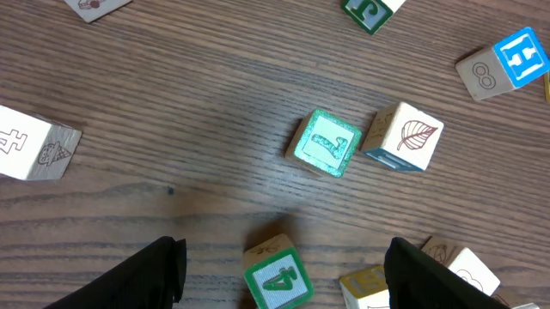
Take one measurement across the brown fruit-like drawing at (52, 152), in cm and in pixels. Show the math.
Physical span ≈ 1.4 cm
Opposite edges: (37, 159), (63, 148)
Span in pixels = √((63 - 37)² + (159 - 148)²) = 28 px
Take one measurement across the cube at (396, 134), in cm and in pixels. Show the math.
Physical span ≈ 3.8 cm
Opposite edges: (373, 123), (432, 152)
Span in pixels = √((432 - 373)² + (152 - 123)²) = 66 px
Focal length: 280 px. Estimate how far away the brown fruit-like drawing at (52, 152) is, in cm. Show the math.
Distance from the camera = focal length × physical span / span in pixels = 280 × 1.4 / 28 = 14.0 cm
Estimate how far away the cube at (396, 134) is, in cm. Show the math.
Distance from the camera = focal length × physical span / span in pixels = 280 × 3.8 / 66 = 16.1 cm
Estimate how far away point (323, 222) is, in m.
0.179
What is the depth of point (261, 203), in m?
0.176
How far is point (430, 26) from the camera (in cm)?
19.8
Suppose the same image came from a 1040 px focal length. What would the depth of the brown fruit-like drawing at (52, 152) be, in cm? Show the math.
Distance from the camera = focal length × physical span / span in pixels = 1040 × 1.4 / 28 = 52.0 cm
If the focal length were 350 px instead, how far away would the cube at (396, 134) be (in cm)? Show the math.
Distance from the camera = focal length × physical span / span in pixels = 350 × 3.8 / 66 = 20.2 cm
